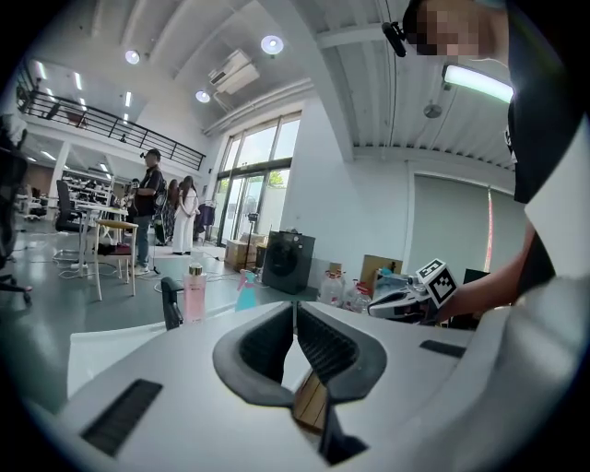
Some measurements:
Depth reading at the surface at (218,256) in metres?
3.13 metres

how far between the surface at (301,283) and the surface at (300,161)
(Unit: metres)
2.58 metres

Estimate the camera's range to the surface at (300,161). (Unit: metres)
2.99 metres

